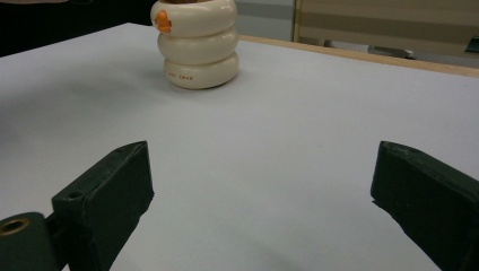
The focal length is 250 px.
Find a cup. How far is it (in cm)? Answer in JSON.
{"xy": [196, 43], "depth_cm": 27.8}
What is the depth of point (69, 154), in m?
0.227
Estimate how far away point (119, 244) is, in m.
0.068
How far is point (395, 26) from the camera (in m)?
1.177
